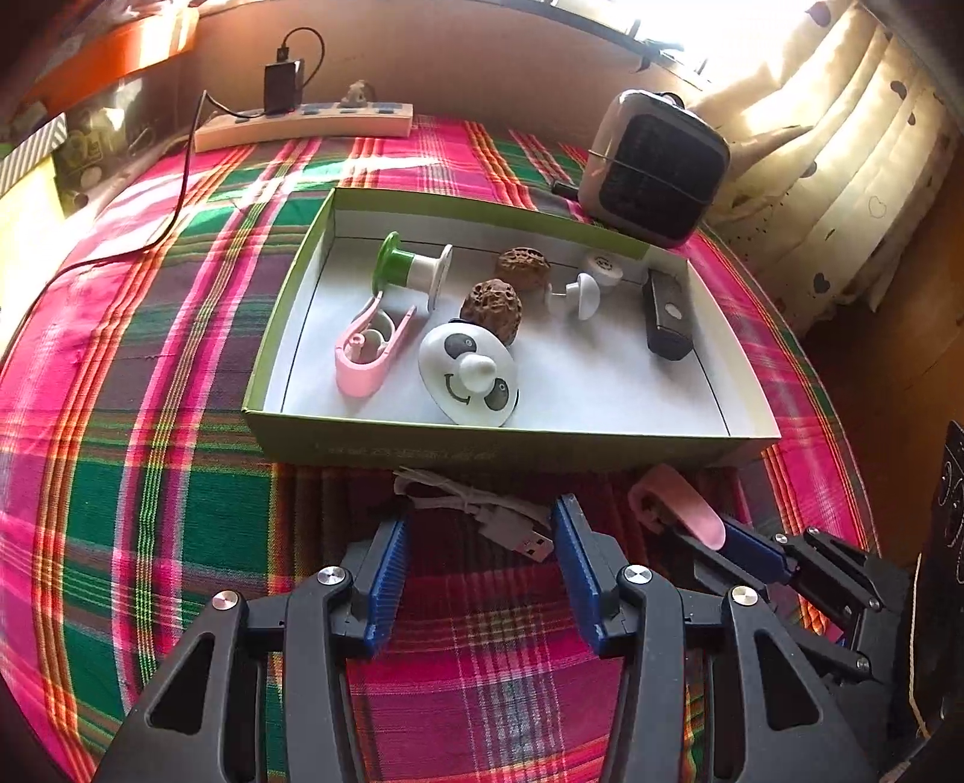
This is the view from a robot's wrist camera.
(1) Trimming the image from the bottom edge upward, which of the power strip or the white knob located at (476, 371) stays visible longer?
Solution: the power strip
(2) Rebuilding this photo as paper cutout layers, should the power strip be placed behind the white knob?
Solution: yes
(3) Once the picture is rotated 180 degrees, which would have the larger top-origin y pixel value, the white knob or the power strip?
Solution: the power strip
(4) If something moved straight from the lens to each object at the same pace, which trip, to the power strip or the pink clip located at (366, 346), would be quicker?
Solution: the pink clip
